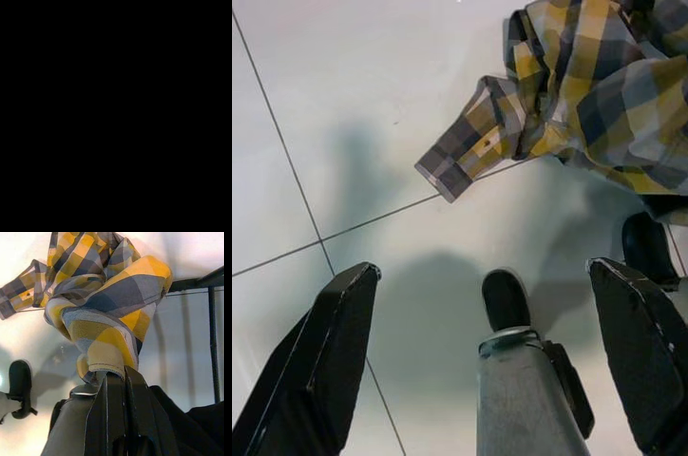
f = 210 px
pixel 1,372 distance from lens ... 25.8 inches
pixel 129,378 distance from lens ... 3.6 inches
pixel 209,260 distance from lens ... 25.8 inches
